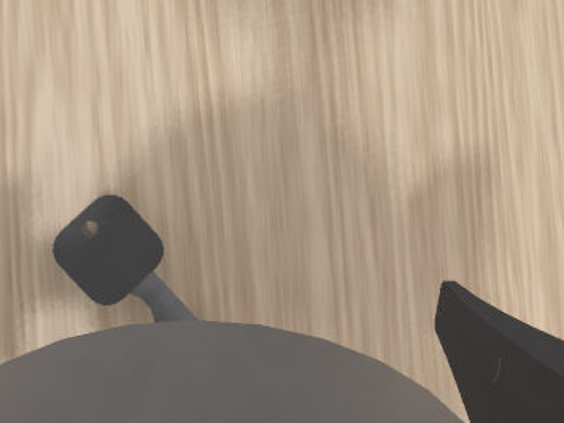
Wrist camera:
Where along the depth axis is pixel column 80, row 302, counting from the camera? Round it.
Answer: It's roughly 15 cm from the lens.
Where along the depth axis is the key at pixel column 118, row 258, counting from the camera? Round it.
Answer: It's roughly 15 cm from the lens.
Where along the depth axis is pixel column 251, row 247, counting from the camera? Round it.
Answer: It's roughly 16 cm from the lens.
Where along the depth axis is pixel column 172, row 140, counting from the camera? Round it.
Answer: It's roughly 16 cm from the lens.
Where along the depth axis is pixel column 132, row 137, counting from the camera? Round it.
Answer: It's roughly 15 cm from the lens.
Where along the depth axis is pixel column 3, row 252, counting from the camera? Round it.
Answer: It's roughly 14 cm from the lens.
